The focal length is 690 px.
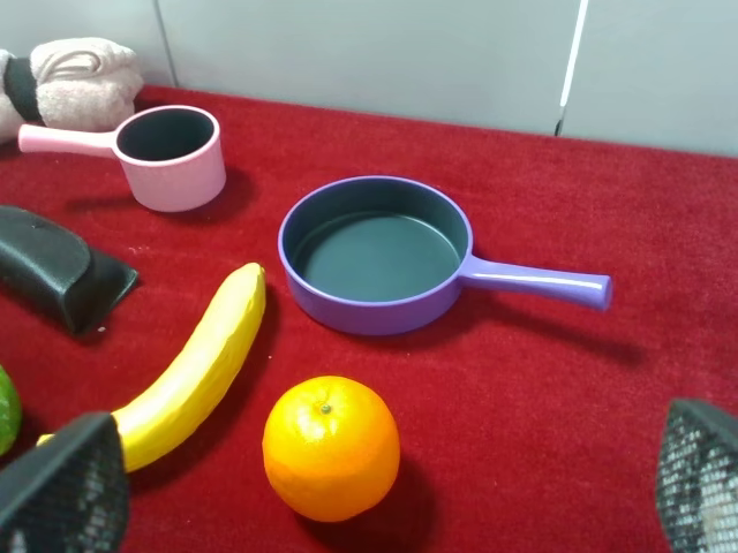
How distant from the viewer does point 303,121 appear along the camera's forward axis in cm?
70.3

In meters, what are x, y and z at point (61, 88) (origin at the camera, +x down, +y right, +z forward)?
(-0.175, -0.277, 0.637)

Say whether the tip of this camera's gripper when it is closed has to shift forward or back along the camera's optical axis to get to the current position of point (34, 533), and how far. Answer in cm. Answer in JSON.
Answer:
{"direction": "back", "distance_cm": 1.8}

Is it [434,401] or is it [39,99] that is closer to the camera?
[434,401]

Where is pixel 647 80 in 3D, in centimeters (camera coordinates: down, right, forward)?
(-18.4, 25.5, 63.9)

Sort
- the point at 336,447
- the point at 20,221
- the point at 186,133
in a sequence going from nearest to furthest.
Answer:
the point at 336,447 → the point at 20,221 → the point at 186,133

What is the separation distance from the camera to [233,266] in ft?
1.818

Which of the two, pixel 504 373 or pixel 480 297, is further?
pixel 480 297

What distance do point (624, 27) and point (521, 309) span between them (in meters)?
0.284

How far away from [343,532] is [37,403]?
0.732 ft

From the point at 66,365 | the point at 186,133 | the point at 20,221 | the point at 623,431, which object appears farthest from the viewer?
the point at 186,133

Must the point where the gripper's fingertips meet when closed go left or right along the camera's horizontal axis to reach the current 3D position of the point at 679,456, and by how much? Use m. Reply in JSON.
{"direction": "right", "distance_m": 0.047}

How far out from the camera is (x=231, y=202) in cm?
61.2

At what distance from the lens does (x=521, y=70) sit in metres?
0.661

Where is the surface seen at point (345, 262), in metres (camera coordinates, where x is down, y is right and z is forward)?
(-0.015, -0.017, 0.549)

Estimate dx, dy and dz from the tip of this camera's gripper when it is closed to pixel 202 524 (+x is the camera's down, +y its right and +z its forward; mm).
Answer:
(109, -99, 283)

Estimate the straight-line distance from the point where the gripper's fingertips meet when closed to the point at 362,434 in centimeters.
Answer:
24.8

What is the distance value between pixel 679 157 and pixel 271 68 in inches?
16.02

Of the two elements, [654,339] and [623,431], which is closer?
[623,431]

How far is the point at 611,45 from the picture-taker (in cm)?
62.5

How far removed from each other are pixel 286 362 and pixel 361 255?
0.384 ft

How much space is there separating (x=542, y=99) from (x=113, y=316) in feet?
1.442

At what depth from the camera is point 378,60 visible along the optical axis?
0.688 metres

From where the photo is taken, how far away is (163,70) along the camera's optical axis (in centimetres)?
75.4

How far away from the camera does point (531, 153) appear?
65.4 centimetres

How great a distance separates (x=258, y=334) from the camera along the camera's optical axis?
503 millimetres

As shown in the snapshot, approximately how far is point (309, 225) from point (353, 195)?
46 mm
